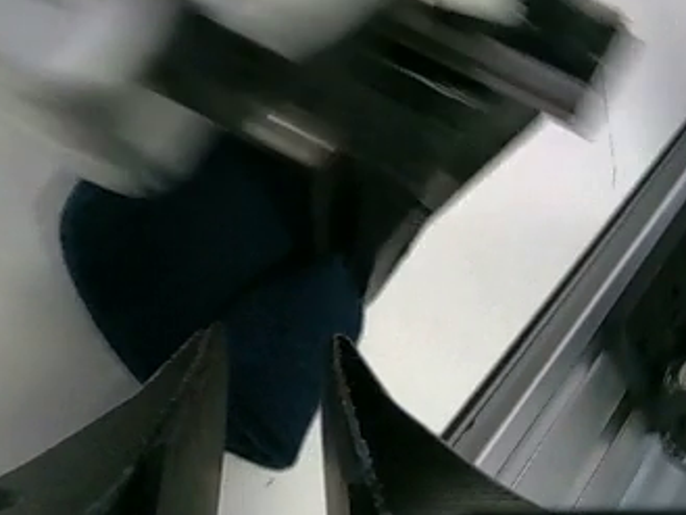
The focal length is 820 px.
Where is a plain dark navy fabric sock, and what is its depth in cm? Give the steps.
Location: (205, 253)
Edge pixels: (173, 190), (293, 461)
Apparent size = sqrt((293 - 173)^2 + (461 - 190)^2) = 296 px
Actual size ≈ 7.5 cm
Distance = focal length * actual size / apparent size = 820 * 7.5 / 296 = 20.8 cm
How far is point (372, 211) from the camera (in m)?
0.187
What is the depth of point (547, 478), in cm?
29.7
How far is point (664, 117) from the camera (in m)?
0.407
